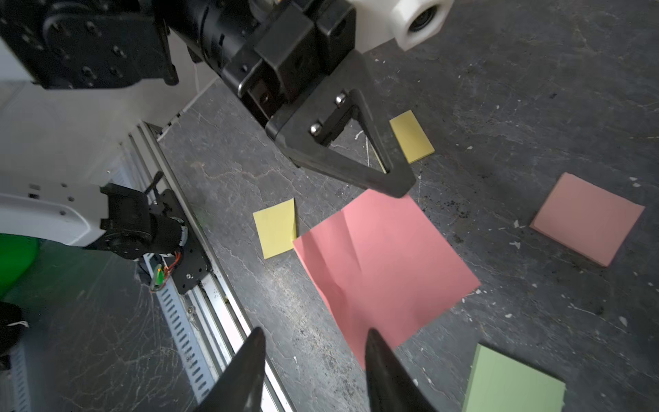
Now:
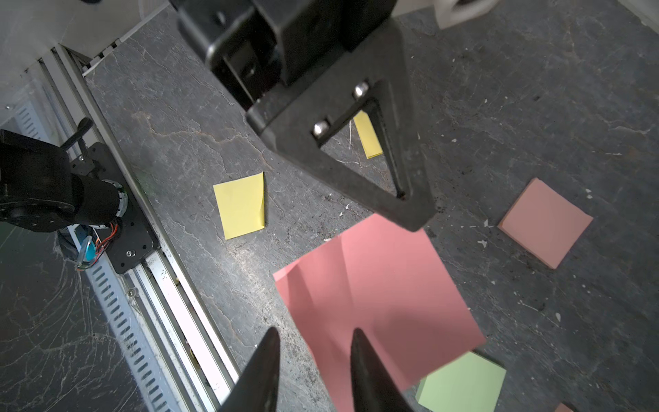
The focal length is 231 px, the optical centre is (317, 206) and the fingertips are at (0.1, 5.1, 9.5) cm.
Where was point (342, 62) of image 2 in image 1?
[324, 82]
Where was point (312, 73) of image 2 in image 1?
[305, 93]
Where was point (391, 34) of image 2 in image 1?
[355, 59]
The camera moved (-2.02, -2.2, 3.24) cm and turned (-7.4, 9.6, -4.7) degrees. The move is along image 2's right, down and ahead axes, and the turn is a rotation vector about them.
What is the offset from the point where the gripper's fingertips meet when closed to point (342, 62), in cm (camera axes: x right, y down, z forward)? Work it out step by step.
Same point in image 1: (324, 82)
Lens distortion: small
With the camera's turn undone = (324, 82) rotated by (7.4, -9.6, 4.7) degrees = (296, 39)
Parallax in x = 296 − 342 = -46 px
Pixels from centre = 296 − 317 = -21 px
Depth = (focal length × move right − pixels from centre × move ahead) ÷ parallax = (231 × (-2.02) − (-21) × 3.24) ÷ (-46) = (-466.62 − (-68.04)) ÷ (-46) = -398.58 ÷ (-46) = 8.7 cm
Right of the camera ≈ 0.9 cm
Down from the camera ≈ -5.1 cm
Offset = (right, down, depth) − fingertips = (0.9, -5.1, 8.7) − (0.1, 5.1, 9.5) = (0.8, -10.2, -0.8) cm
If I closed now, would that point be between the fingertips? no
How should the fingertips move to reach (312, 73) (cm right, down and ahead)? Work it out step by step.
Same point in image 1: (305, 93)
Lens distortion: small
With the camera's turn undone = (305, 93) rotated by (7.4, -9.6, 4.7) degrees = (275, 48)
Parallax in x = 275 − 312 = -37 px
Pixels from centre = 275 − 317 = -42 px
Depth = (focal length × move right − pixels from centre × move ahead) ÷ parallax = (231 × (-2.02) − (-42) × 3.24) ÷ (-37) = (-466.62 − (-136.08)) ÷ (-37) = -330.54 ÷ (-37) = 8.9 cm
Right of the camera ≈ -0.2 cm
Down from the camera ≈ -4.8 cm
Offset = (right, down, depth) − fingertips = (-0.2, -4.8, 8.9) − (0.1, 5.1, 9.5) = (-0.3, -9.9, -0.6) cm
If I closed now, would that point be between the fingertips? no
